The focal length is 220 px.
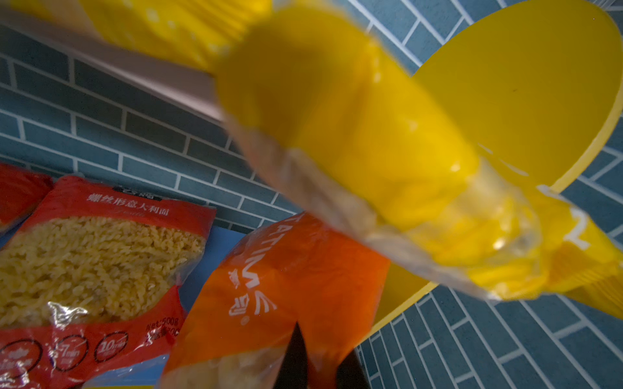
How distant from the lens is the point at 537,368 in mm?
308

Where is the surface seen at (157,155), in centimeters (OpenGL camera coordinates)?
(-28.8, 8.1, -39.8)

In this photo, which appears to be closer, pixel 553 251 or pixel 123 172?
pixel 553 251

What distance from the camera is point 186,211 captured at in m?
0.30

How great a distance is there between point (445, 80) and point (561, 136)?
0.12 meters

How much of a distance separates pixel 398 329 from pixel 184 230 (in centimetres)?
48.4

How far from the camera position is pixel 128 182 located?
0.42 meters

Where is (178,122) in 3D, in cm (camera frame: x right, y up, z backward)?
(-23.3, 12.8, -37.1)

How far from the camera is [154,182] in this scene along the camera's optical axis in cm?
42.9

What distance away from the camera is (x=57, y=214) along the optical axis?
0.714ft

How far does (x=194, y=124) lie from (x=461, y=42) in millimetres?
388

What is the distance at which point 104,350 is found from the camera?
6.92 inches

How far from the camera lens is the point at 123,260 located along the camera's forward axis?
221mm

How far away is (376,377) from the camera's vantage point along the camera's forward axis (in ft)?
1.69

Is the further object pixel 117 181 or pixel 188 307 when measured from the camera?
pixel 117 181

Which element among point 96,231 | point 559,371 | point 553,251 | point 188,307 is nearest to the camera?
point 553,251

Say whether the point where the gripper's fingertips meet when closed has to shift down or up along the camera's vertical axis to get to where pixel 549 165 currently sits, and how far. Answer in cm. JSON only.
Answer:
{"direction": "up", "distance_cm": 7.3}

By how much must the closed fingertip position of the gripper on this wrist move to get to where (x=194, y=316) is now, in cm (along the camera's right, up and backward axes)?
(-5.1, 0.5, 0.1)

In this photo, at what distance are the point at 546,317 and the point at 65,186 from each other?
2.094 feet

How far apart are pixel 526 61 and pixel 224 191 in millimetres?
471

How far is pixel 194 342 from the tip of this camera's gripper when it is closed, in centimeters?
4.8

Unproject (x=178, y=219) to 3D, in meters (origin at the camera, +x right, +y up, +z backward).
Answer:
(-0.180, -0.021, -0.285)

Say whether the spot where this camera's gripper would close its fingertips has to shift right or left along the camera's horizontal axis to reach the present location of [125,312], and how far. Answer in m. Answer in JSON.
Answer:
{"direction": "left", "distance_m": 0.170}

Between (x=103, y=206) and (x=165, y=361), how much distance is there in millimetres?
253

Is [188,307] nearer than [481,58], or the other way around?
[481,58]

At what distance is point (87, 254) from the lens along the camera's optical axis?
0.676ft

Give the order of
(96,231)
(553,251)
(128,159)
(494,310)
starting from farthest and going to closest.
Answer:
1. (128,159)
2. (494,310)
3. (96,231)
4. (553,251)
